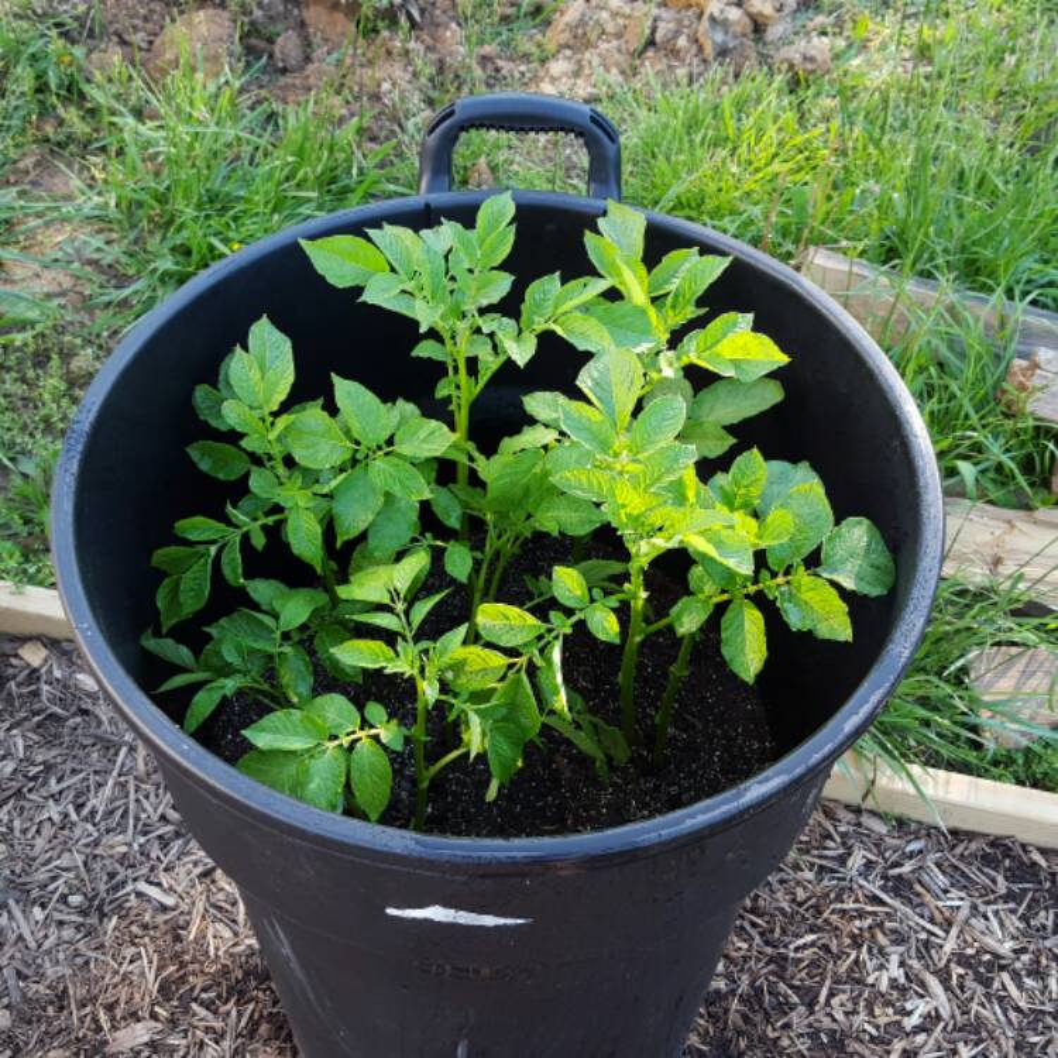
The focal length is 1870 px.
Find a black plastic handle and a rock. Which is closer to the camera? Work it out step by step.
Black plastic handle: at (522, 122), depth ≈ 158.9 cm
Rock: at (195, 43), depth ≈ 244.4 cm
Depths: 158.9 < 244.4
Closer: black plastic handle
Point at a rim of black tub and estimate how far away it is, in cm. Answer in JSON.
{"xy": [504, 847], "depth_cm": 115.9}
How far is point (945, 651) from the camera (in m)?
1.89
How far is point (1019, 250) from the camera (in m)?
2.16
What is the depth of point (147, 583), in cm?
144.6
